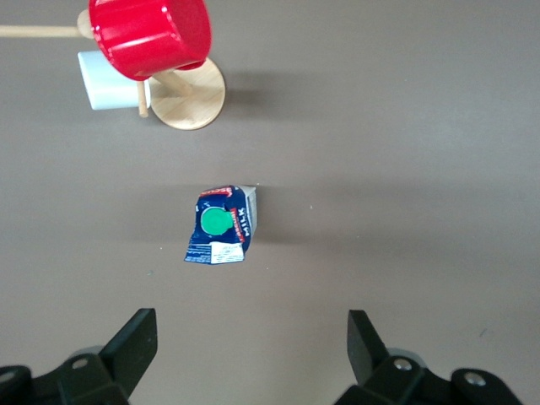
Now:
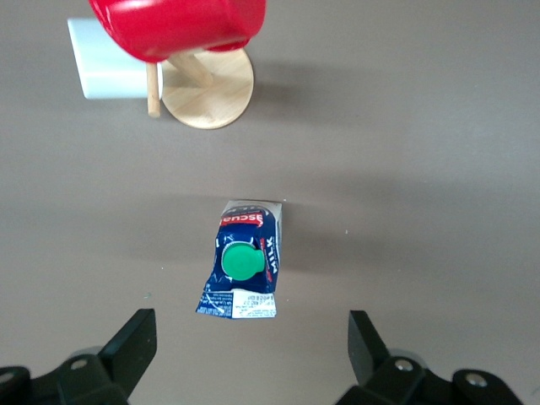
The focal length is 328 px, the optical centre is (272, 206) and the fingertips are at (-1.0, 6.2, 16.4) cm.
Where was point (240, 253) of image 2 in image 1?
[214, 214]
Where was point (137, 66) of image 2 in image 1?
[131, 82]
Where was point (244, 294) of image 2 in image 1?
[219, 246]
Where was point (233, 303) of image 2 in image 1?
[211, 253]
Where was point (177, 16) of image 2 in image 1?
[152, 52]
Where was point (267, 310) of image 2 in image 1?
[237, 255]
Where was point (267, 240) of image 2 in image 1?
[239, 209]
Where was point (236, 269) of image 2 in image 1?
[212, 227]
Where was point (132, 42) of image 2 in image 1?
[126, 67]
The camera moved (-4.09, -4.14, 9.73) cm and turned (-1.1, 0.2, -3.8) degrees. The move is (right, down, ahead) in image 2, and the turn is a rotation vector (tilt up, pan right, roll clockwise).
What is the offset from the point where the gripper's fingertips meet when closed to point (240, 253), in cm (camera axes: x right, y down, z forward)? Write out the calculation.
Match in image 1: (214, 214)
Lens distortion: small
With the camera's turn undone = (214, 214) rotated by (1.1, -0.2, 3.8) degrees = (213, 204)
Disparity in y = 204 - 253 = -49 px
Pixels from centre = 204 - 206 = -2 px
Depth = (focal length * move down - pixels from centre * move ahead) / disparity = (328 * (-4.14) - (-2) * 9.73) / (-49) = (-1357.92 - (-19.46)) / (-49) = -1338.46 / (-49) = 27.3 cm
Right of the camera = (x - centre x) * depth / focal length = (240 - 272) * 27.3 / 328 = -2.7 cm
Down from the camera = (y - centre y) * depth / focal length = (253 - 206) * 27.3 / 328 = 3.9 cm
Offset = (right, down, depth) - fingertips = (-2.7, 3.9, 27.3) - (-1.0, 6.2, 16.4) = (-1.7, -2.3, 10.9) cm
Between the fingers? no
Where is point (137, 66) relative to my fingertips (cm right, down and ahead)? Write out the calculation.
Match in image 1: (131, 82)
Lens distortion: small
With the camera's turn undone = (131, 82) rotated by (1.1, -0.2, 3.8) degrees = (137, 65)
Disparity in y = 65 - 66 = -1 px, too small to triangulate
Depth by eye ≈ 27.4 cm
Right of the camera ≈ -11.4 cm
Down from the camera ≈ -11.8 cm
Offset = (right, down, depth) - fingertips = (-11.4, -11.8, 27.4) - (-1.0, 6.2, 16.4) = (-10.4, -18.0, 11.0) cm
Between the fingers? no
